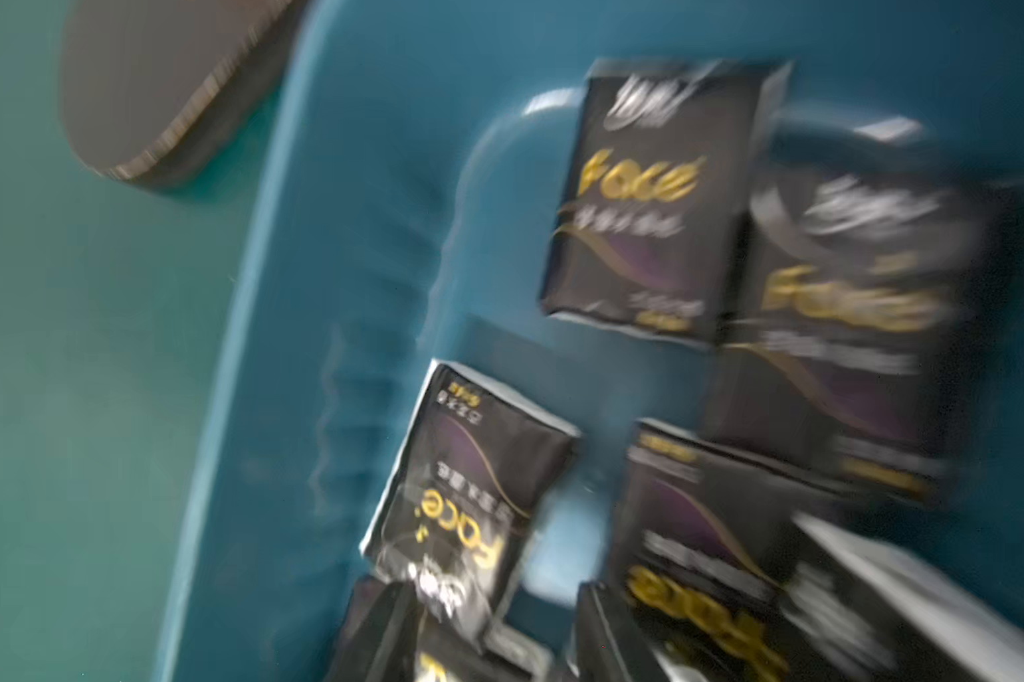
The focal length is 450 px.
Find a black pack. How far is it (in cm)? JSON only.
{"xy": [672, 139], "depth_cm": 10.9}
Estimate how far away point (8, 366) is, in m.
0.269
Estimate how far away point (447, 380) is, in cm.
13.1
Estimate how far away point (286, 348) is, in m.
0.112
